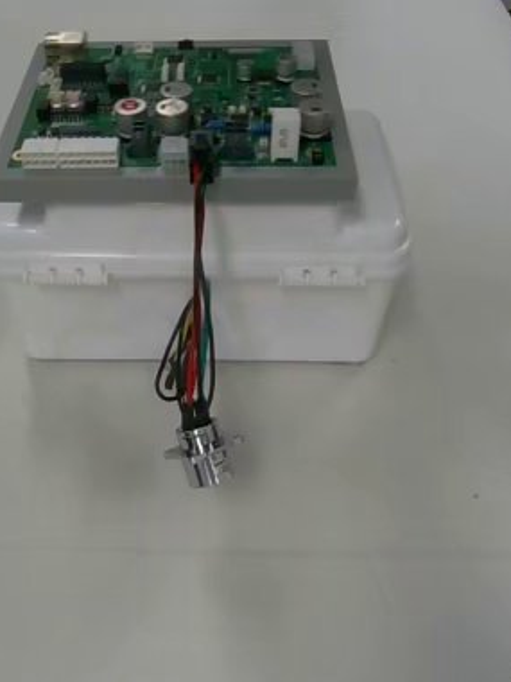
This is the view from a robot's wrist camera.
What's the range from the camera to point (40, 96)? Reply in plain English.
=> From the viewpoint of this photo, point (40, 96) is 42.8 cm away.
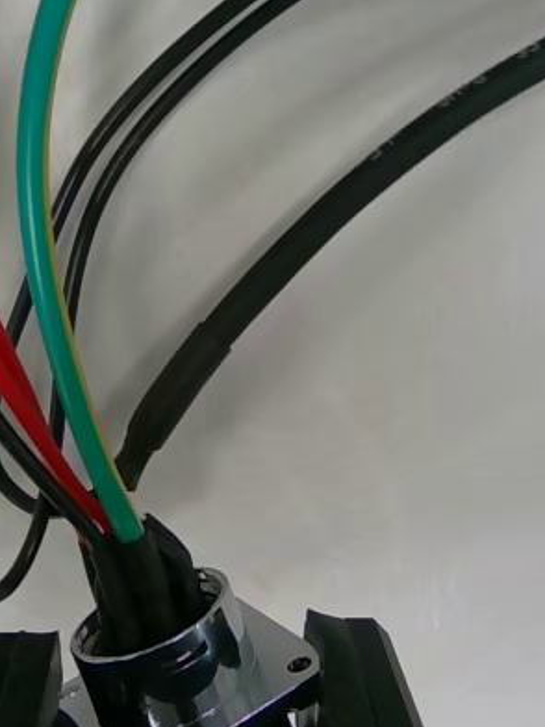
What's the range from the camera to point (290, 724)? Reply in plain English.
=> From the viewpoint of this photo, point (290, 724) is 9.3 cm away.
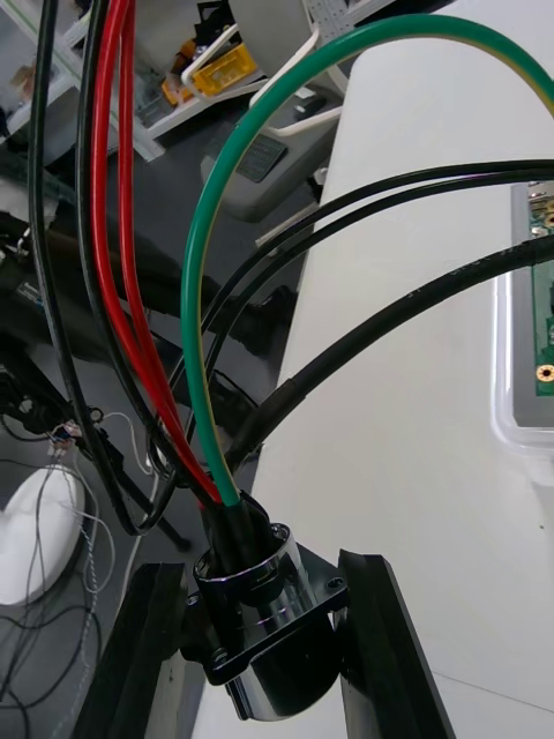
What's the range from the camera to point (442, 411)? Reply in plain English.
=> From the viewpoint of this photo, point (442, 411) is 39.5 cm away.
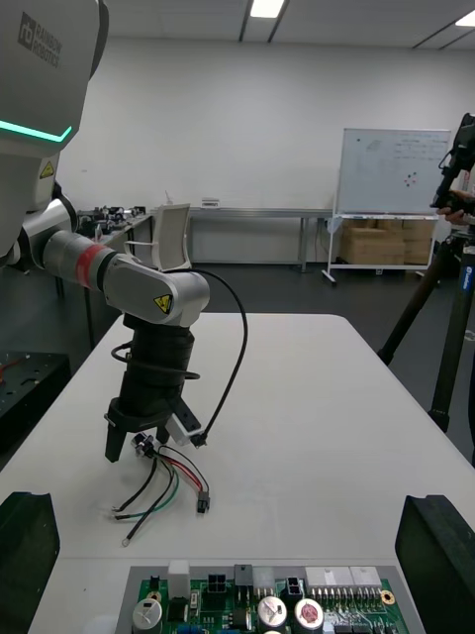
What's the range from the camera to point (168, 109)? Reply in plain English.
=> From the viewpoint of this photo, point (168, 109) is 466.0 cm away.
